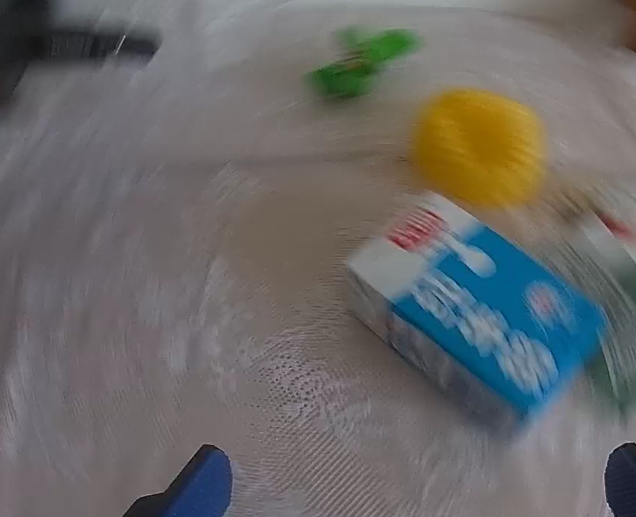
* **distance camera to the surface at (400, 299):** 0.187 m
* **real distance the blue-and-white carton at (483, 316) to the green wrapper at (360, 60):** 0.218 m
* **closer to viewer the green wrapper at (360, 60) vs the surface at (577, 507):** the surface at (577, 507)
* **the blue-and-white carton at (483, 316) depth:** 0.176 m
* **viewer distance to the surface at (402, 1):** 0.469 m
* **farther target (the surface at (377, 288), the surface at (181, 7)):** the surface at (181, 7)
* **depth reading for the surface at (448, 362):** 0.179 m
